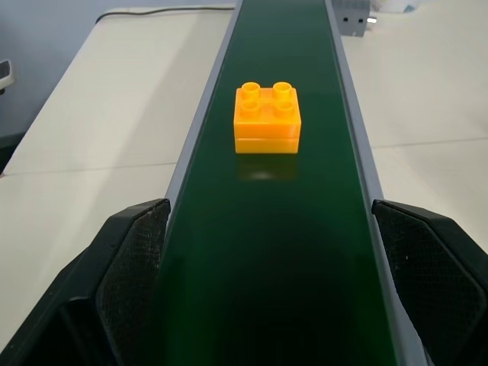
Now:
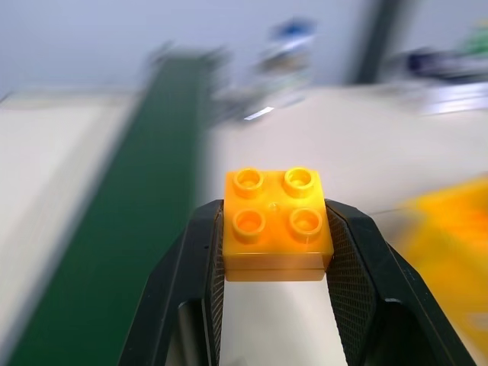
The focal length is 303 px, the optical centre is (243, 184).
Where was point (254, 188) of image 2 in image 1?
moved
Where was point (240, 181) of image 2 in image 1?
moved
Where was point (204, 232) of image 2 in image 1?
on the gripper
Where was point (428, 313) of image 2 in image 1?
on the gripper
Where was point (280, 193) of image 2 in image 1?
moved
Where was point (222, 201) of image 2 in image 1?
on the gripper
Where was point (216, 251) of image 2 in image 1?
on the gripper
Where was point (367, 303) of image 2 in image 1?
on the gripper
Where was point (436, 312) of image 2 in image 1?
on the gripper
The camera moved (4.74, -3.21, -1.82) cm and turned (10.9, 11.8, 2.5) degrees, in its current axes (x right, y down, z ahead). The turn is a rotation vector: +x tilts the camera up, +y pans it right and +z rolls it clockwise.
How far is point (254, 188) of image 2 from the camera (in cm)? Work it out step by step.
In image 1: it moved, so can't triangulate
Depth by eye ≈ 9.2 cm
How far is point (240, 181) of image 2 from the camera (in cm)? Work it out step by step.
In image 1: it moved, so can't triangulate
Depth by eye ≈ 9.8 cm
